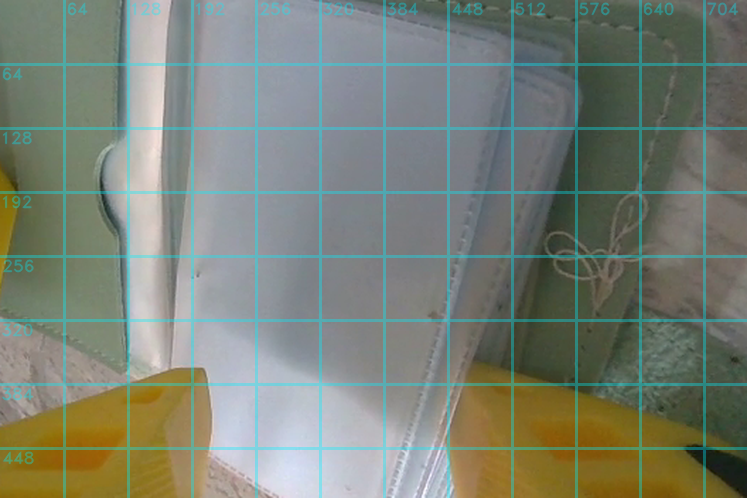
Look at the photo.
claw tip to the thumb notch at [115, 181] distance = 7.0 cm
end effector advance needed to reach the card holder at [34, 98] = 6.1 cm
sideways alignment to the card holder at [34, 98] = left by 7.1 cm
